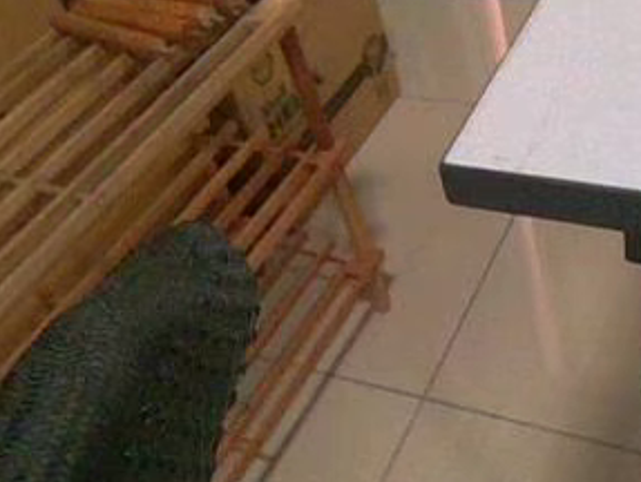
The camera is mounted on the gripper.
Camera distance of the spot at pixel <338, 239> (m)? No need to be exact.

1.25 m.

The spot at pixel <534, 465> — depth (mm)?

960 mm.

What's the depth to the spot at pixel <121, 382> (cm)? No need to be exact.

7 cm.

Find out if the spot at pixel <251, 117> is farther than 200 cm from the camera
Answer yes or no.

No.

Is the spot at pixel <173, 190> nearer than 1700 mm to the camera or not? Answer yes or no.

Yes.

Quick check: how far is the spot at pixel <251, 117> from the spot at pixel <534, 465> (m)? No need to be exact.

0.51 m.

